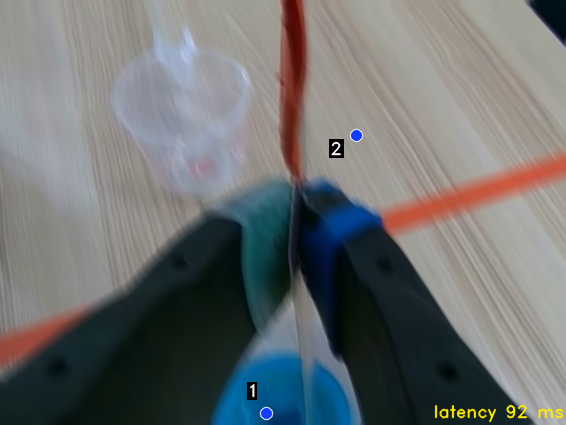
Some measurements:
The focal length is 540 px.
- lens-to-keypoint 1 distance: 13.3 inches
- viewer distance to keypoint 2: 18.1 inches
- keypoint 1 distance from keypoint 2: 9.4 inches
